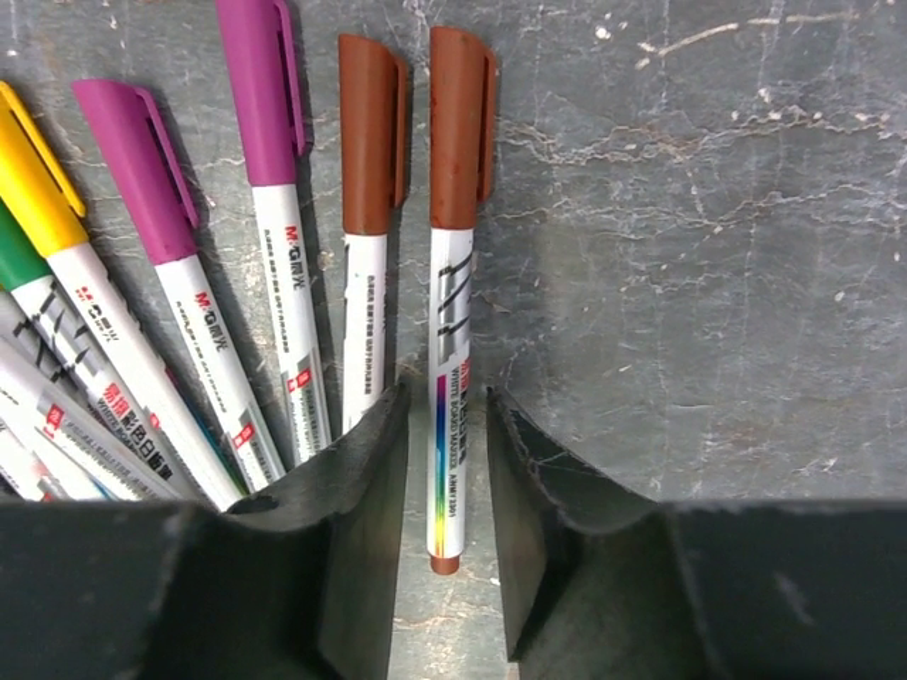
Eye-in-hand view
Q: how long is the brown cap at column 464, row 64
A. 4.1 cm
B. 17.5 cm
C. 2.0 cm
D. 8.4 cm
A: A.
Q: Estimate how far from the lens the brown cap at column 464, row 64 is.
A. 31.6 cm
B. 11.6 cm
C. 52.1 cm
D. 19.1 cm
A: B.
